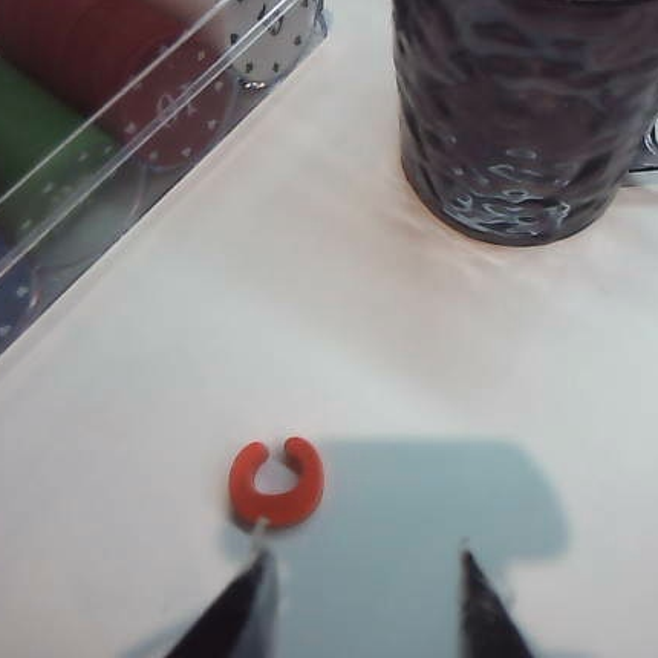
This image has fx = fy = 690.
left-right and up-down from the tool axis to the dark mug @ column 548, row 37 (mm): right by 30 and up by 53
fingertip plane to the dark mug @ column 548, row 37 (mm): 75
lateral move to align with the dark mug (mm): right by 30
